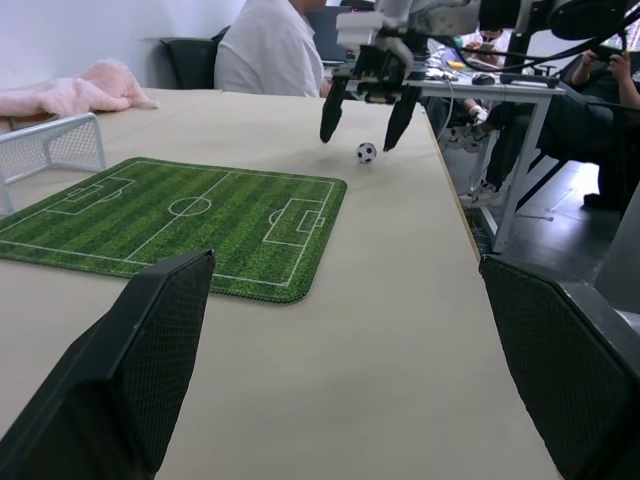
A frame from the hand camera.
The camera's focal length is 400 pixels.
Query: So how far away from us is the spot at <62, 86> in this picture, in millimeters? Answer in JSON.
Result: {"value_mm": 566}
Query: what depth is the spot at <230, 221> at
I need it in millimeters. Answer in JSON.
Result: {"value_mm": 293}
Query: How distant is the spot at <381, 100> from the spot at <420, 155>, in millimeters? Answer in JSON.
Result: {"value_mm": 88}
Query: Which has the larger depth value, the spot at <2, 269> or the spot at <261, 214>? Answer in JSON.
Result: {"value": "spot at <261, 214>"}
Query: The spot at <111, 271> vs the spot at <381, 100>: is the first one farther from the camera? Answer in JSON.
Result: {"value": false}
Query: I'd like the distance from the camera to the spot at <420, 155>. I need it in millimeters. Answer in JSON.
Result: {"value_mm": 466}
